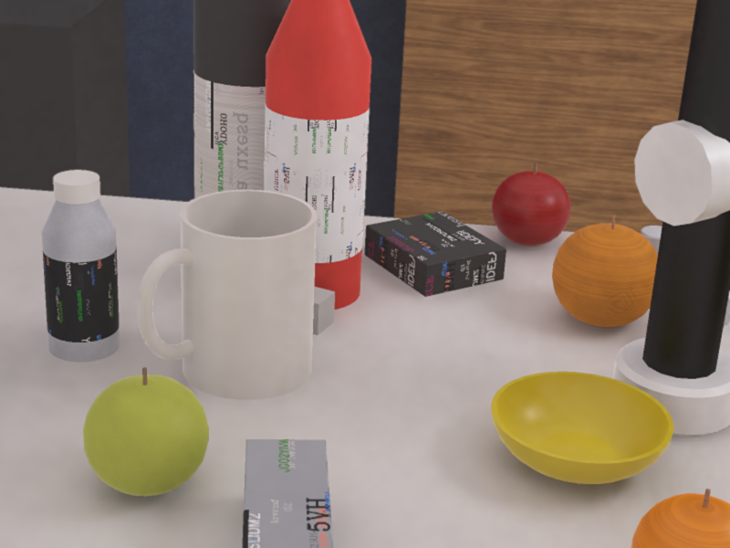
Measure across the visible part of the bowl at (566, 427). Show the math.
True size ≈ 10.8 cm
Edges: (495, 427), (672, 427)
Size in the image = 672 − 495 = 177 px
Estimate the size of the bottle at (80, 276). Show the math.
True size ≈ 13.1 cm
Edges: (76, 170), (84, 360)
Size in the image = √((84 − 76)² + (360 − 170)²) = 190 px
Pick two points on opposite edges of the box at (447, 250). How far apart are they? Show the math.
True size ≈ 9.6 cm
Edges: (378, 264), (495, 242)
Size in the image = √((495 − 378)² + (264 − 242)²) = 119 px
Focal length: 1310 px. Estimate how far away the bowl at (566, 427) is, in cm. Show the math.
Distance from the camera = focal length × true size / size in the image = 1310 × 10.8 / 177 = 79.9 cm
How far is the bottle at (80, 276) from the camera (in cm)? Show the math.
Distance from the camera = focal length × true size / size in the image = 1310 × 13.1 / 190 = 90.3 cm
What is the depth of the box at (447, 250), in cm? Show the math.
Distance from the camera = focal length × true size / size in the image = 1310 × 9.6 / 119 = 105.7 cm
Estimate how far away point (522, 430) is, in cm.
82.6
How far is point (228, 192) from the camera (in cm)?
89.0
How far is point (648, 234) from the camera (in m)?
1.08
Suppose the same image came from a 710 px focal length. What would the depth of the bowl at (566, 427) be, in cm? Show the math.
Distance from the camera = focal length × true size / size in the image = 710 × 10.8 / 177 = 43.3 cm
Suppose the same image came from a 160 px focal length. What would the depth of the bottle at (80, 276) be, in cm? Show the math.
Distance from the camera = focal length × true size / size in the image = 160 × 13.1 / 190 = 11.0 cm
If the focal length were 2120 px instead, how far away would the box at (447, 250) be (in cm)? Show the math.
Distance from the camera = focal length × true size / size in the image = 2120 × 9.6 / 119 = 171.0 cm
